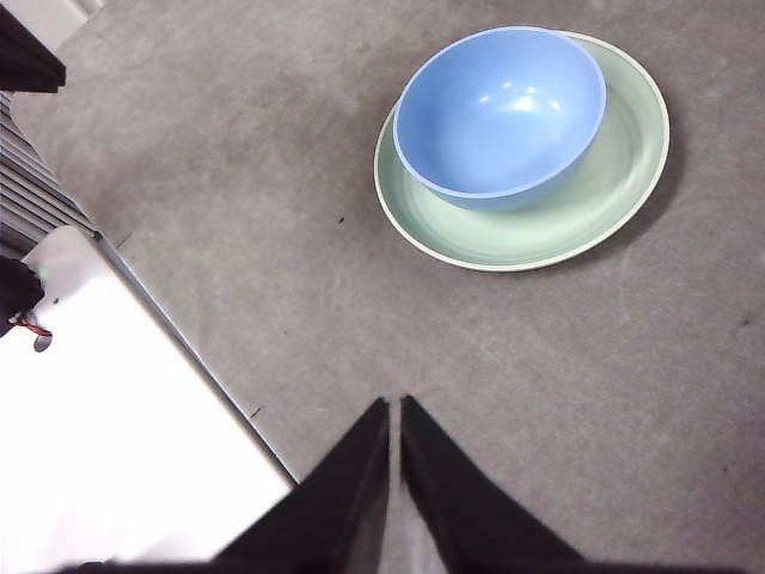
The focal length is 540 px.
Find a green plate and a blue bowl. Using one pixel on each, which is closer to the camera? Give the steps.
Green plate: at (614, 179), depth: about 36.2 cm
Blue bowl: at (497, 116), depth: about 40.3 cm
Compare the depths: 36.2 < 40.3
Answer: green plate
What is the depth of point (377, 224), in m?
0.411
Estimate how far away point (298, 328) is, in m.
0.394
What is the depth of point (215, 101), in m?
0.521
